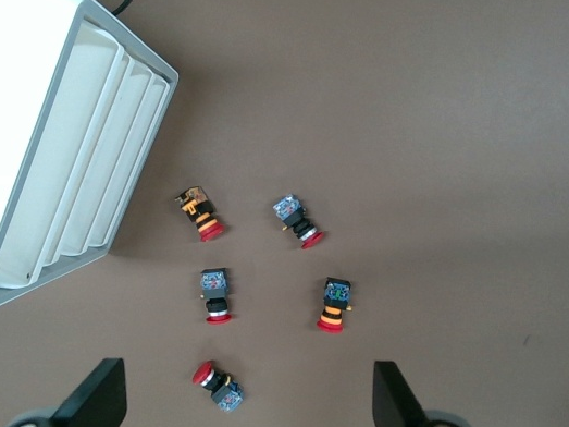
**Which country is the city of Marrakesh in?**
Marrakesh is in Morocco.

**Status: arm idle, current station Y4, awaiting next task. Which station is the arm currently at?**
Station Y4

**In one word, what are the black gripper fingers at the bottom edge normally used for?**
Gripping

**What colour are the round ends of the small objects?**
Red

**For the log: distance between the spot at pixel (336, 375) and the red push buttons at pixel (219, 386) in cm? Format: JSON**
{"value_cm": 18.3}

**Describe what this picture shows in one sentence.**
Five small objects with red round ends lie scattered on a plain brownish-grey surface, with a white ribbed item at the upper left and dark gripper fingers at the bottom.

**Estimate how far from the lens the spot at pixel (501, 383) is. Answer in cm. Format: JSON**
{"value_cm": 65.2}

**Guess how far the red push buttons at pixel (219, 386) is from the lens. Answer in cm. Format: JSON**
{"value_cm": 63.9}

